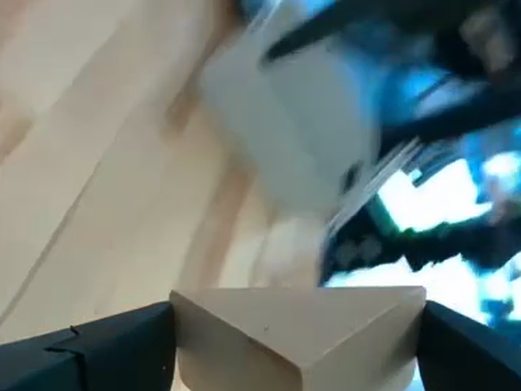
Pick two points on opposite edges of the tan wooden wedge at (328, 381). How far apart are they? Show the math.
True size ≈ 5.3 cm
Edges: (186, 384), (409, 380)
Size in pixels = √((409 - 186)² + (384 - 380)²) = 223 px
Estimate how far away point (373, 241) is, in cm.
76.0
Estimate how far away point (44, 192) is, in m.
0.257
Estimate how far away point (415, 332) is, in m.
0.100
